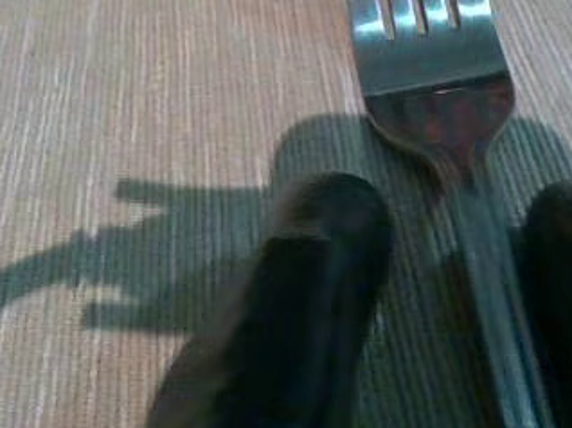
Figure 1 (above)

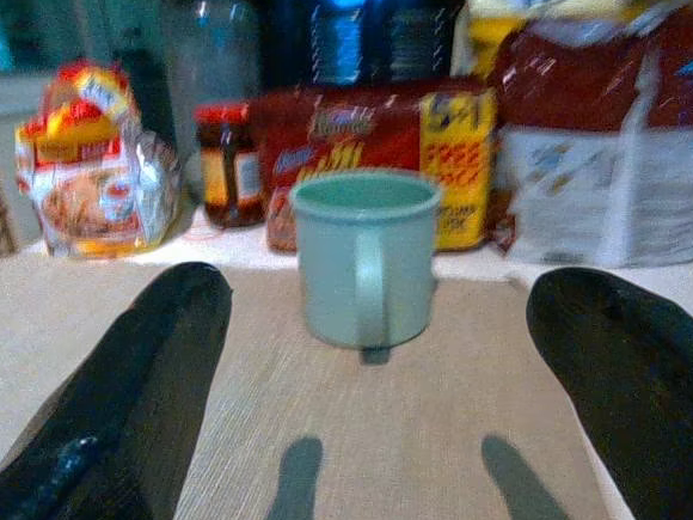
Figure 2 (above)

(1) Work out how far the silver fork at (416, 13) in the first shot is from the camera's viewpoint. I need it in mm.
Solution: 136 mm.
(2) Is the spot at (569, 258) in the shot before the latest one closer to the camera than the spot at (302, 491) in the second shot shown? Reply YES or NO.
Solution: YES.
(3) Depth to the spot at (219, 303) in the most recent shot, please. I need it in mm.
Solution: 96 mm.
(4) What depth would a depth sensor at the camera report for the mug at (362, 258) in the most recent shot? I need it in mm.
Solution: 238 mm.
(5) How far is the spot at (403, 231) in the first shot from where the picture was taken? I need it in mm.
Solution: 116 mm.
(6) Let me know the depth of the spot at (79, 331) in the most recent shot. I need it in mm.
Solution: 289 mm.
